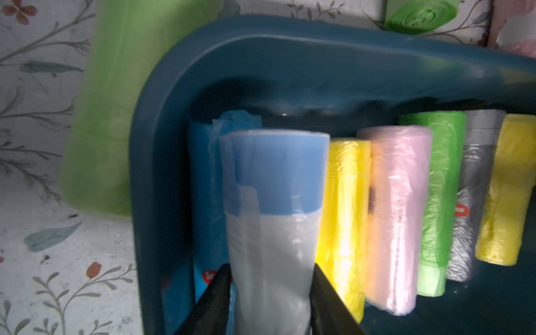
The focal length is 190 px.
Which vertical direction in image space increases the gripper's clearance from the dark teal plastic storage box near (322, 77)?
down
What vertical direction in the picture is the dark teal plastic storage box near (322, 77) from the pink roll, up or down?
up
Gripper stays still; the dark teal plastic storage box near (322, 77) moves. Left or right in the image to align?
left
